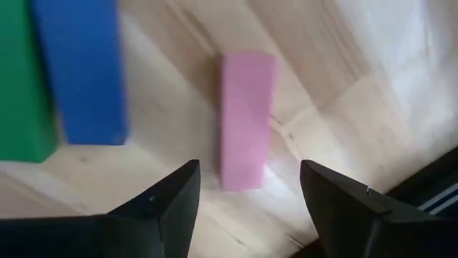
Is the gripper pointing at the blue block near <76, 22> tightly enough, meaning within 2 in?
no
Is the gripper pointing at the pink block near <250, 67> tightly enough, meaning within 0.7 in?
no
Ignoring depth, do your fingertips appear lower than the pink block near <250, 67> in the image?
yes
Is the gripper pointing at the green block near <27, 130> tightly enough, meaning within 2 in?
no
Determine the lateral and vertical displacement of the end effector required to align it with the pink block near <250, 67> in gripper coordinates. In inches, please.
left by 0.1 and up by 1.7
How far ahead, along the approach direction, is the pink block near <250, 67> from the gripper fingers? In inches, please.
1.0
